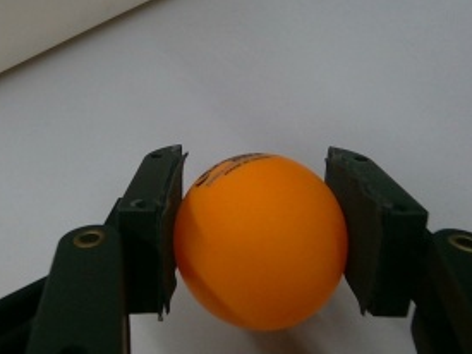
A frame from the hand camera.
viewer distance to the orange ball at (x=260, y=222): 6.9cm.
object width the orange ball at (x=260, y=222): 3.5cm.
